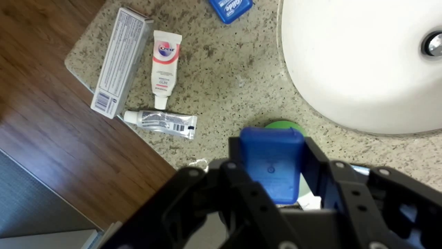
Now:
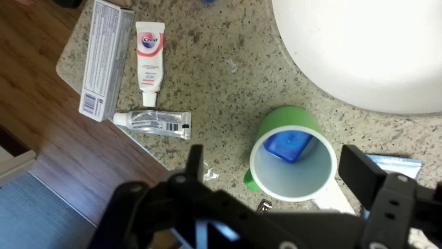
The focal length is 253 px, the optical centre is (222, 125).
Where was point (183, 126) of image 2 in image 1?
[188, 127]
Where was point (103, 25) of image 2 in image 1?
[125, 33]
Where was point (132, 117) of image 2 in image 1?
[143, 116]
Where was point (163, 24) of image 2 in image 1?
[180, 36]
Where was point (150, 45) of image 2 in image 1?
[166, 54]
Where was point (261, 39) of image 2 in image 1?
[268, 61]
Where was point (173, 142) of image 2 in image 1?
[177, 140]
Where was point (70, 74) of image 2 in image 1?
[81, 69]
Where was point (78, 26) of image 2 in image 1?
[93, 24]
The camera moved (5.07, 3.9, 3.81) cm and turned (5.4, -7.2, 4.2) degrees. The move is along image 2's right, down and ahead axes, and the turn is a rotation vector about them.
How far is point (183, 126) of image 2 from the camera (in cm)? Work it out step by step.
Same point in image 1: (188, 127)
Lens distortion: small
Without the rotation = (188, 127) rotated by (-5.4, 7.2, -4.2) degrees = (221, 152)
Shift in x = 221 - 183 = 38 px
Pixels from centre = 221 - 222 = -1 px
Depth = (focal length * move right - pixels from centre * move ahead) / shift = (253 * 5.07 - (-1) * 3.81) / 38 = (1282.71 - (-3.81)) / 38 = 1286.52 / 38 = 33.9 cm
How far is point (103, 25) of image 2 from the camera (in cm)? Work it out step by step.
Same point in image 1: (125, 33)
Lens distortion: small
Without the rotation = (125, 33) rotated by (-5.4, 7.2, -4.2) degrees = (157, 68)
Shift in x = 157 - 103 = 54 px
Pixels from centre = 157 - 222 = -65 px
Depth = (focal length * move right - pixels from centre * move ahead) / shift = (253 * 5.07 - (-65) * 3.81) / 54 = (1282.71 - (-247.65)) / 54 = 1530.36 / 54 = 28.3 cm
